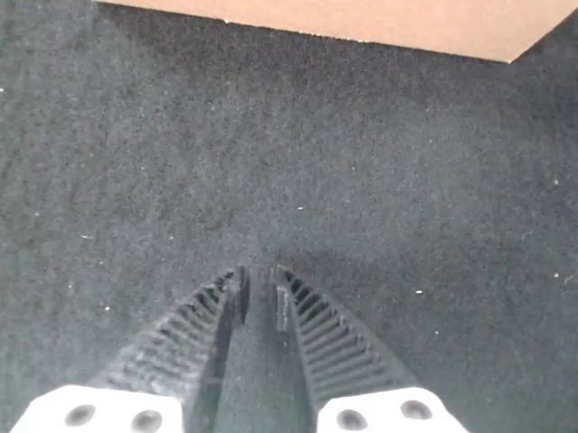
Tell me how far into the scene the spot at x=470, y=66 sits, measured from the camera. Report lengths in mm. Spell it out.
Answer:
One hundred fifty-eight millimetres.
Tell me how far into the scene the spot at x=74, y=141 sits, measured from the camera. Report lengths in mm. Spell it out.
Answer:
One hundred fifty-five millimetres.
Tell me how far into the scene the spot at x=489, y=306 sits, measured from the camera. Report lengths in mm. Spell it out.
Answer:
One hundred forty-six millimetres.
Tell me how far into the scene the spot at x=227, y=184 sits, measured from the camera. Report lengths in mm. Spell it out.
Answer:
One hundred fifty-three millimetres.
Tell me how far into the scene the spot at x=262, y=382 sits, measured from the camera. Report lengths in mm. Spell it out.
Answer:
One hundred thirty-nine millimetres.
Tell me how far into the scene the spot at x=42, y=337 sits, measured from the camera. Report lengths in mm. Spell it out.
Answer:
One hundred forty-six millimetres.
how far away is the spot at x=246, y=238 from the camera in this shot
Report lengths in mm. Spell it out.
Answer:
One hundred fifty millimetres.
